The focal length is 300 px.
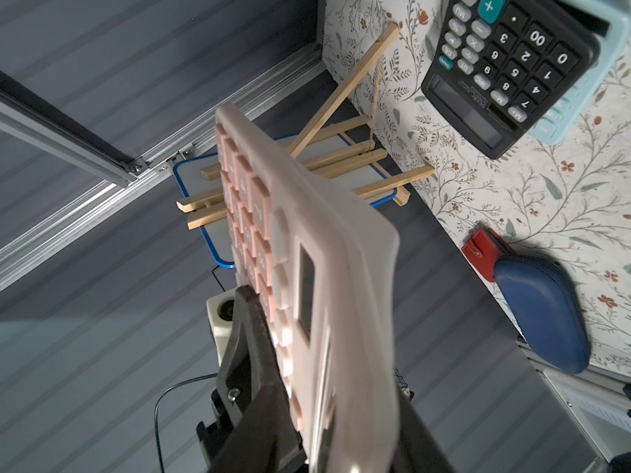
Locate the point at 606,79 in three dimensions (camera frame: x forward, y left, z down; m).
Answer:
(0.224, -0.237, -0.119)

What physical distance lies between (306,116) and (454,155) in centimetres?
34.2

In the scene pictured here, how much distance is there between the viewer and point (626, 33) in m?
0.174

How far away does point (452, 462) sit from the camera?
0.584 m

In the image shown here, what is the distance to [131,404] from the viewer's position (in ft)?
1.890

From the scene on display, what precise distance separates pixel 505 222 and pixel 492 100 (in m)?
0.215

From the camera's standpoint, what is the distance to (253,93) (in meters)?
0.628

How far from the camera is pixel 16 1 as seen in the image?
301 millimetres

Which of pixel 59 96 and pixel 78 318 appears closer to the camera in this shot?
pixel 59 96

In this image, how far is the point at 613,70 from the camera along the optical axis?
0.711 ft

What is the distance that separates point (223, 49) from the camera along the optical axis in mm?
505

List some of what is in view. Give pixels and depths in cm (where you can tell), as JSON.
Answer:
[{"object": "calculator", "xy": [311, 245]}, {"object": "wooden easel board", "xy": [349, 164], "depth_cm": 49.4}, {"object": "navy case", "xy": [540, 311], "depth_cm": 40.8}]

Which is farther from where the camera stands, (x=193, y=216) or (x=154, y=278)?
(x=154, y=278)

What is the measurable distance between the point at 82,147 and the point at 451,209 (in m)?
0.605

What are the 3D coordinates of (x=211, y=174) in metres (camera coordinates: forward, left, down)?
(0.443, 0.151, -0.086)

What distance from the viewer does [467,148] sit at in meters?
0.408

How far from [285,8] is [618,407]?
82.0 centimetres
